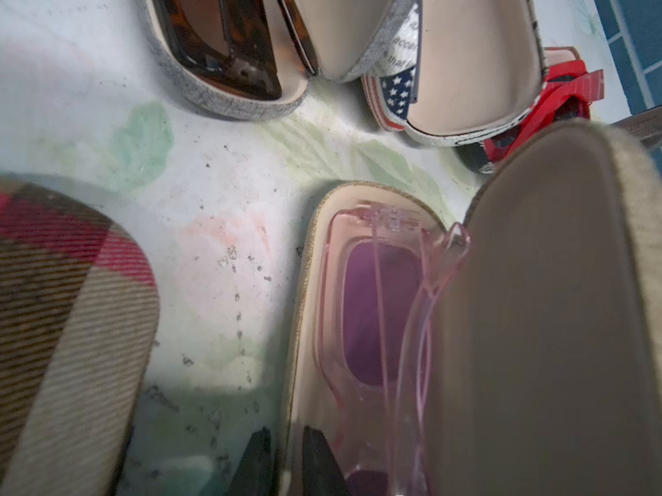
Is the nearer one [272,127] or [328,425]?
[328,425]

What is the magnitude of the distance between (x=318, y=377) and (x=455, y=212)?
121mm

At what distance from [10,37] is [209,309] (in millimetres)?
97

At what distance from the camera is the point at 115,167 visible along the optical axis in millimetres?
87

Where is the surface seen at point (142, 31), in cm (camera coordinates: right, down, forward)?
(-6.8, -7.2, 10.2)

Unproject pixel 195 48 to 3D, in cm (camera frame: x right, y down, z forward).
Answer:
(-4.1, -5.6, 8.7)

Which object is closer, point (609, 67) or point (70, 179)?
point (70, 179)

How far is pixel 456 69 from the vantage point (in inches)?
6.22

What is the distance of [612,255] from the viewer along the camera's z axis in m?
0.070

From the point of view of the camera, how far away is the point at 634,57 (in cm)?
47.1

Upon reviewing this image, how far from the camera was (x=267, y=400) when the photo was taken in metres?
0.097

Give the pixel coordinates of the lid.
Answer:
(539,326)

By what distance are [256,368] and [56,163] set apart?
0.085 metres

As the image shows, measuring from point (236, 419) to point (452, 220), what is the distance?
14.3 centimetres

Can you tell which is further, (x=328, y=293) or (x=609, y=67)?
(x=609, y=67)

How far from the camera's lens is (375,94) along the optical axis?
5.17 inches

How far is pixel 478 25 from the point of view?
6.28 inches

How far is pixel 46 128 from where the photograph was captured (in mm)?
79
